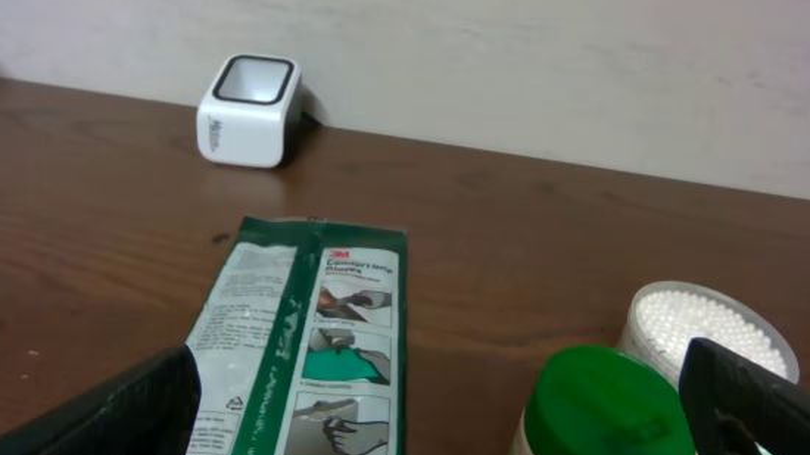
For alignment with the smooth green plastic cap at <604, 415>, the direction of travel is right.
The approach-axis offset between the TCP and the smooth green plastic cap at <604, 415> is 7 cm.
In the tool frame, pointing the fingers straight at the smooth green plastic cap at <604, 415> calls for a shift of 7 cm to the right and 8 cm down.
